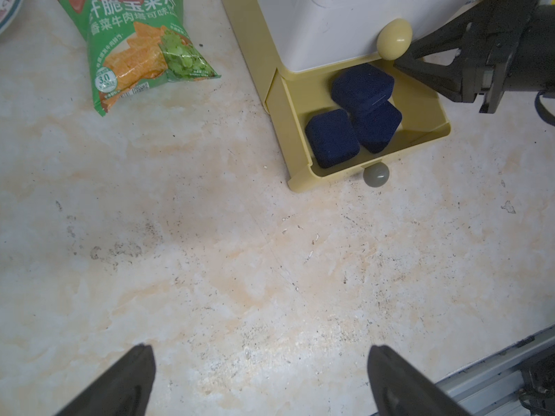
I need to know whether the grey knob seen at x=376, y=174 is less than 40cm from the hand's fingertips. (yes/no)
Yes
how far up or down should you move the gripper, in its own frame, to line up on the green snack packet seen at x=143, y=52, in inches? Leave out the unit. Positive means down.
-4.8
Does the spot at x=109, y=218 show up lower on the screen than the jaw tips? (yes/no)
No
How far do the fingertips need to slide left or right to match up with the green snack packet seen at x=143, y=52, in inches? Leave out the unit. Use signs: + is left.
4.0
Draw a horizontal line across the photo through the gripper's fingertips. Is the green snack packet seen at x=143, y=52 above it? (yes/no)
Yes
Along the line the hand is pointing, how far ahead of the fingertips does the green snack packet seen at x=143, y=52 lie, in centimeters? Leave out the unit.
19.6
